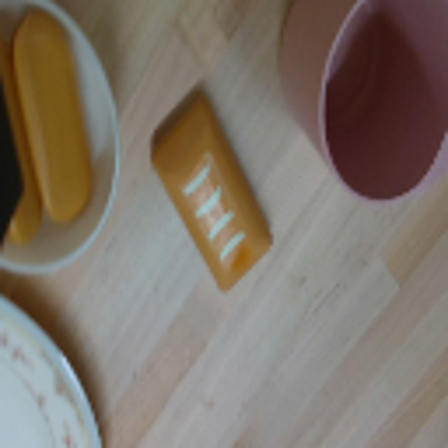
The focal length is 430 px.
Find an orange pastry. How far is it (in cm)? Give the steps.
Position in the image: (211, 215)
Opposite edges: (180, 205), (243, 175)
Span in the image = sqrt((243 - 180)**2 + (205 - 175)**2) = 70 px
Real span ~ 4.6 cm
Distance from the camera = focal length * real span / span in the image = 430 * 4.6 / 70 = 28.3 cm
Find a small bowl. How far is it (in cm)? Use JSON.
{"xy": [89, 148], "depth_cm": 29.1}
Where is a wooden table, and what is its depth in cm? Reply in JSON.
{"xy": [351, 334], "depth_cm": 35.4}
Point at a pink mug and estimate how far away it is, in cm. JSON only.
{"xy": [376, 96], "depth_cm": 31.1}
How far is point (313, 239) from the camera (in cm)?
33.0
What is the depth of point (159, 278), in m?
0.322
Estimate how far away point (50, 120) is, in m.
0.267
